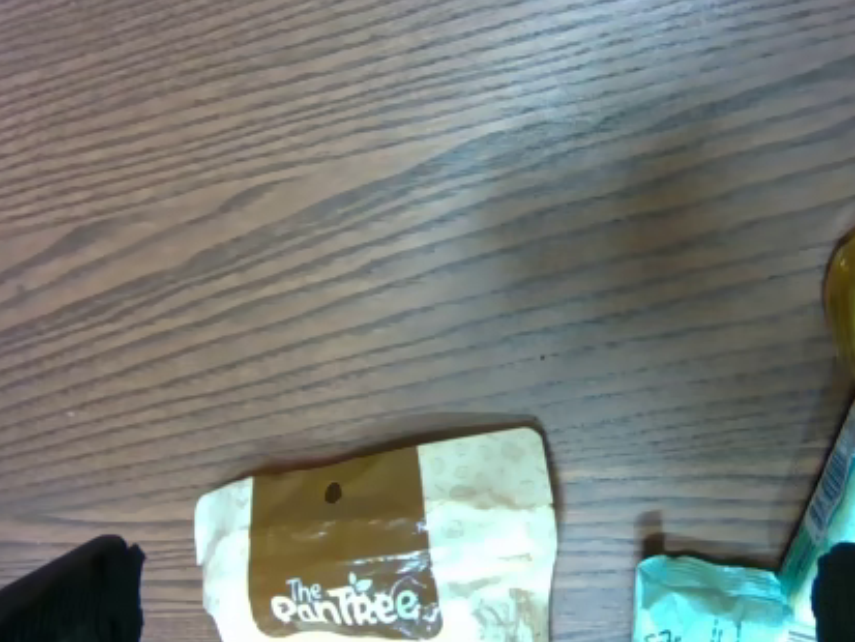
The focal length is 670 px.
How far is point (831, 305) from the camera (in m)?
0.203
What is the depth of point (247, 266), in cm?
24.3
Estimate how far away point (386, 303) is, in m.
0.237
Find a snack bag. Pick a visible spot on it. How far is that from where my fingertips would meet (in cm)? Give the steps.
Where the fingertips would meet: at (493, 575), depth ≈ 9.5 cm
Snack bag: at (379, 556), depth ≈ 23.2 cm
Forward = object depth - fingertip depth = 23.2 - 9.5 = 13.7 cm
Right of the fingertips ≈ -4.0 cm
Down from the fingertips ≈ 4.4 cm
Straight-line distance = sqrt(forward^2 + right^2 + down^2) = sqrt(13.7^2 + (-4.0)^2 + 4.4^2) = 14.9 cm
